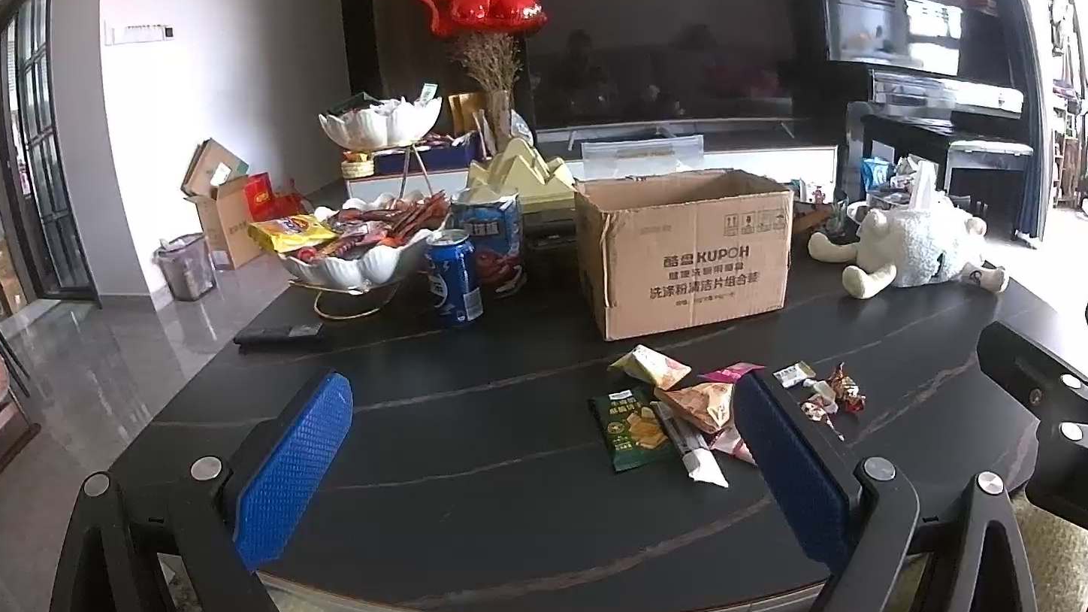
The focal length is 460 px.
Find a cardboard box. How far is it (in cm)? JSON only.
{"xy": [675, 249], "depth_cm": 46.4}
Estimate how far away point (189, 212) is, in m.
1.886
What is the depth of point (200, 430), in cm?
37.5
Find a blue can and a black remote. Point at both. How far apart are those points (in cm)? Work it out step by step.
Blue can: pixel (449, 249), depth ≈ 53.4 cm
Black remote: pixel (312, 331), depth ≈ 55.8 cm
Offset across the image ≈ 23.0 cm
Depth offset = 55.8 - 53.4 = 2.4 cm
Total distance = √(offset across the image² + depth offset²) = √(23.0² + 2.4²) = 23.1 cm
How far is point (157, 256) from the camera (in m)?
1.614
